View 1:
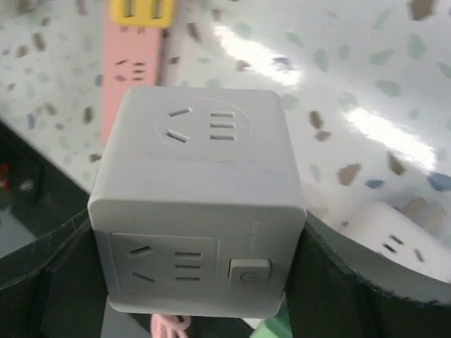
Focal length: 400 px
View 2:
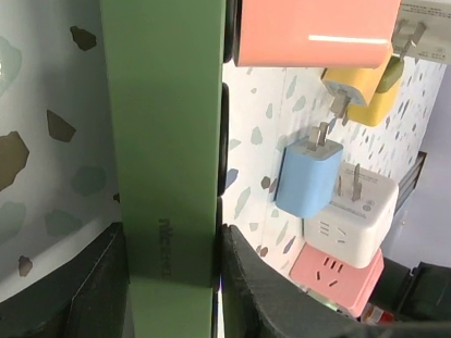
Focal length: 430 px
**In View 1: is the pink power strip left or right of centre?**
left

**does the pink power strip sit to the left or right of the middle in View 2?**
right

